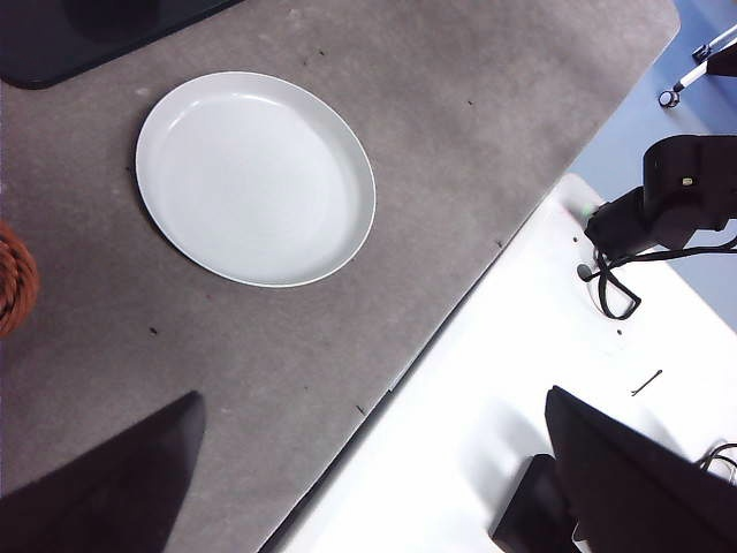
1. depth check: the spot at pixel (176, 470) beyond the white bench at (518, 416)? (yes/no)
No
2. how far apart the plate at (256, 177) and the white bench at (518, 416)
Approx. 30.1 cm
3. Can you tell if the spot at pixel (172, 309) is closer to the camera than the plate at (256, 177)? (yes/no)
Yes
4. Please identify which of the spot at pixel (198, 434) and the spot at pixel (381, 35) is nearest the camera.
The spot at pixel (198, 434)
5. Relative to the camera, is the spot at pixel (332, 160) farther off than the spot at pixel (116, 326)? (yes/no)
Yes
